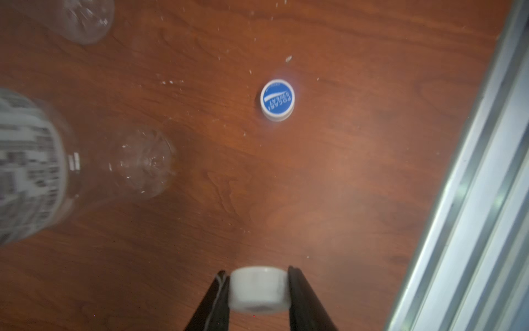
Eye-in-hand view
I'm curious how wide the blue cap at (277,98) is. Answer: That'd be about 3.2 cm.
Camera-wise, the small white cap at (259,289) or the rail at (472,200), which is closer? Answer: Going with the small white cap.
From where this photo was taken, how far away is the blue cap at (277,98)? Answer: Maybe 16.6 cm.
